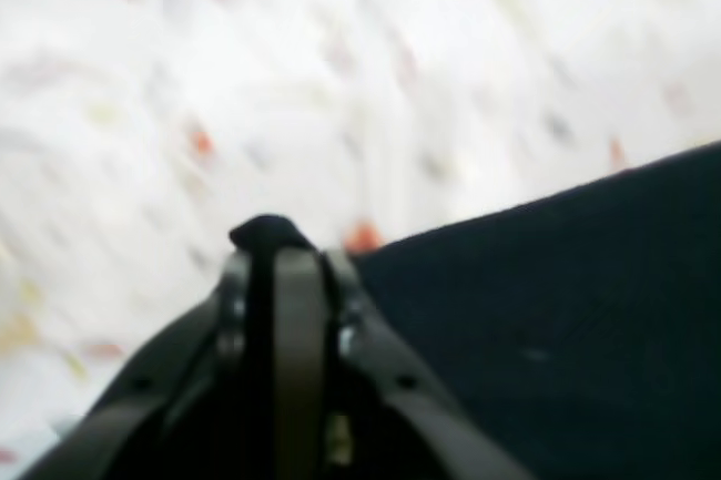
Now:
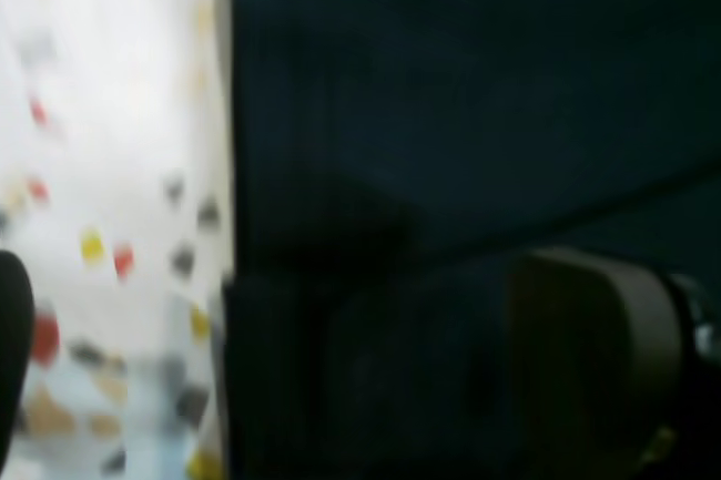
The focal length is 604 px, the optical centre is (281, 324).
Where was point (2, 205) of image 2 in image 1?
out of view
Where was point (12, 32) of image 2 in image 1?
[47, 408]
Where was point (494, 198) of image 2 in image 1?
out of view
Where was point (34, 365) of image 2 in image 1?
out of view
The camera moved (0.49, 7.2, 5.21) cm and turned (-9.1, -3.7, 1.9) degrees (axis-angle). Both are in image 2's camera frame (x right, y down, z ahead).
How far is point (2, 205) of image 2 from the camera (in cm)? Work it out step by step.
In image 1: out of view, so can't triangulate
Depth ~ 16.2 cm
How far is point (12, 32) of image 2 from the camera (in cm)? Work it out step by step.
In image 1: (47, 408)
Lens distortion: small
Without the rotation = (47, 408) rotated by (9.1, 3.7, -1.9) degrees = (94, 318)
Disparity in y = 318 - 32 = 286 px
Pixels from centre = 318 - 324 = -6 px
Depth = (focal length * move down - pixels from centre * move ahead) / disparity = (604 * 7.2 - (-6) * 5.21) / 286 = (4348.8 - (-31.26)) / 286 = 4380.06 / 286 = 15.3 cm
